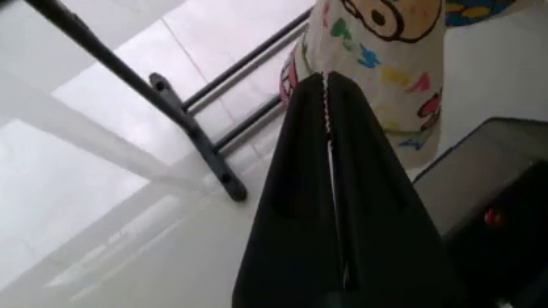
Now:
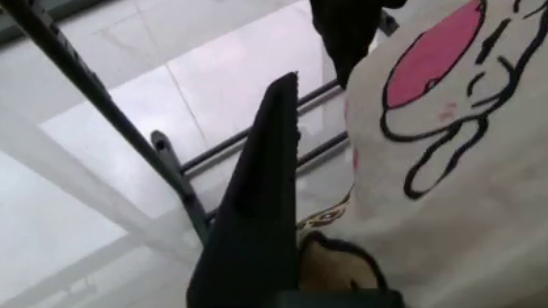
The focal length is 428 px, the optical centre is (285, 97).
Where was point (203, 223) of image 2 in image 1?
[212, 153]
